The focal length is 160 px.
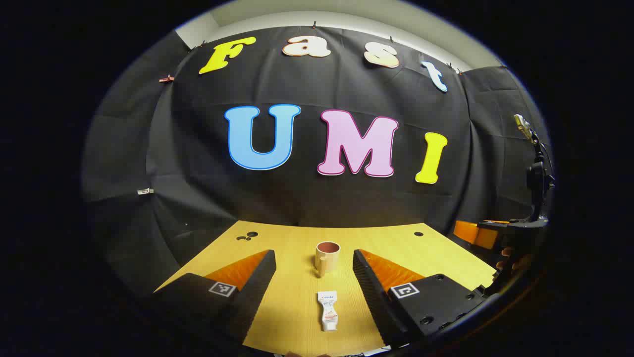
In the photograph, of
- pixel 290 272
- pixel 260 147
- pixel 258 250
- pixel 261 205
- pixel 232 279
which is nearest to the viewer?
pixel 232 279

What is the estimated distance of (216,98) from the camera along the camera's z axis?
546mm

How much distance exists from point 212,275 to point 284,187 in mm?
619

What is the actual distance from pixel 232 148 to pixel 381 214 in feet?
2.65

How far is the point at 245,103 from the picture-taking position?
559 millimetres

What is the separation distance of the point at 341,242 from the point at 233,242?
47.4 centimetres

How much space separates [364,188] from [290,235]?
424 mm

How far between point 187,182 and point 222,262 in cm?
47.8

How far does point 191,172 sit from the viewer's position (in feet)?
2.01

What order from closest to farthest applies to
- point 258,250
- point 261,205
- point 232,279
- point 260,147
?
point 232,279, point 258,250, point 260,147, point 261,205

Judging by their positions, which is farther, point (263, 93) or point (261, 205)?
point (261, 205)

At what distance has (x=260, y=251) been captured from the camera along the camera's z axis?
21.26 inches

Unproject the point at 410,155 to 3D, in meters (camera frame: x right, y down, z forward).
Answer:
(0.460, -0.143, 0.662)

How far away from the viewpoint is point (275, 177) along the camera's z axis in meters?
0.68

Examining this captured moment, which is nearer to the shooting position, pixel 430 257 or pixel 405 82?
pixel 430 257

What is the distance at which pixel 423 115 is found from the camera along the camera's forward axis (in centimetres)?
60.1

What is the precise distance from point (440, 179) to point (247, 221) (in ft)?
3.64

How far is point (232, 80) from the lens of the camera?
525mm

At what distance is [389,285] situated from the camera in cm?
7.6

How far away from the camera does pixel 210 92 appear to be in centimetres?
53.2

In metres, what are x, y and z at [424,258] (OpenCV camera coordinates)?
(0.444, 0.352, 0.462)

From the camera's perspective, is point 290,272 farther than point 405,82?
No

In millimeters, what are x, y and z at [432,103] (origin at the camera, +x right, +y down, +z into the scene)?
(627, -475, 578)
